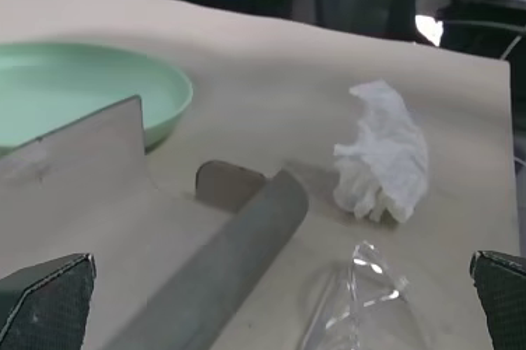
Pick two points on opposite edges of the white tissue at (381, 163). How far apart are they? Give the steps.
Real span: about 6.9 cm
Endpoints: (381, 81), (381, 217)
Span in the image = 217 - 81 = 136 px
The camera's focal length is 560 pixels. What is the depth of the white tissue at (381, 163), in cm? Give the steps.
Depth = focal length * real span / span in the image = 560 * 6.9 / 136 = 28.4 cm
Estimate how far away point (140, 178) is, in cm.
26.7
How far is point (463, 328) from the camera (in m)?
0.211
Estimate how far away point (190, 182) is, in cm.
29.4
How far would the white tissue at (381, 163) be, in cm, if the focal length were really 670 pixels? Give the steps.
Depth = focal length * real span / span in the image = 670 * 6.9 / 136 = 34.0 cm
